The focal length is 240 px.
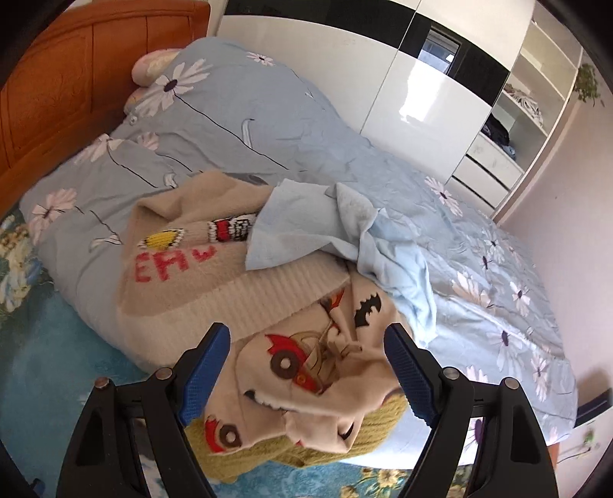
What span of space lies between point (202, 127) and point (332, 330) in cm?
56.9

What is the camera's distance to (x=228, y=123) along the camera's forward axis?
1.690 ft

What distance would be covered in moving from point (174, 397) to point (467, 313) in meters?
0.527

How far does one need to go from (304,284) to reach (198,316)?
0.322 feet

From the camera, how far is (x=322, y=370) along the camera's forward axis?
17.0 cm

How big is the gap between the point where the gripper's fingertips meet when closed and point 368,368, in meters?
0.051

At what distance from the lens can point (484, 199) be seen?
3.766 ft

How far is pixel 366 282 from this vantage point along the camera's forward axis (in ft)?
0.764

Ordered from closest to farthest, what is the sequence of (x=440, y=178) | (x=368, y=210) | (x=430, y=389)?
(x=430, y=389) → (x=368, y=210) → (x=440, y=178)

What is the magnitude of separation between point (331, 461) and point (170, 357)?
215mm

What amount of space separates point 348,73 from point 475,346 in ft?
4.163

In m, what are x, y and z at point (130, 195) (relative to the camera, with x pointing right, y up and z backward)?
(-0.341, 0.134, -0.353)

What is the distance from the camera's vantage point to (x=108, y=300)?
0.817 ft

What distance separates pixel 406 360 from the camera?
0.087 m

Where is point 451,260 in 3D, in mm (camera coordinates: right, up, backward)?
(394, 9, -546)

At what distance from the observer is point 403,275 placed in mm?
230

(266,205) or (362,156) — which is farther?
(362,156)

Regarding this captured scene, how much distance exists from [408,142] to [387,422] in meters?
1.291

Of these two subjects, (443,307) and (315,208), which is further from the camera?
(443,307)

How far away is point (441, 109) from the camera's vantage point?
2.865 feet

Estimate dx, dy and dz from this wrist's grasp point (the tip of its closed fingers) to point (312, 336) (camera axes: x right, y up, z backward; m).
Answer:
(0.005, -0.024, -0.060)

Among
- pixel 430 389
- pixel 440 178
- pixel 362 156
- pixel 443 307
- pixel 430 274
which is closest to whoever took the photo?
pixel 430 389

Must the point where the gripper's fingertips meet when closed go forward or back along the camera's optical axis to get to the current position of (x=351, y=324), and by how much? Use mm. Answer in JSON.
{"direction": "forward", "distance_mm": 69}

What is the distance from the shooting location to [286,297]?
0.205 metres

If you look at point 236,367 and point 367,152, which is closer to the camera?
point 236,367

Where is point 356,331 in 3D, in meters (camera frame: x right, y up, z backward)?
(0.044, -0.058, -0.193)

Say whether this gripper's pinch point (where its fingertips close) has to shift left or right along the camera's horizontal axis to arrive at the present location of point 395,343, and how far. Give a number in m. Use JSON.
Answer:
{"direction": "right", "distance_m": 0.041}
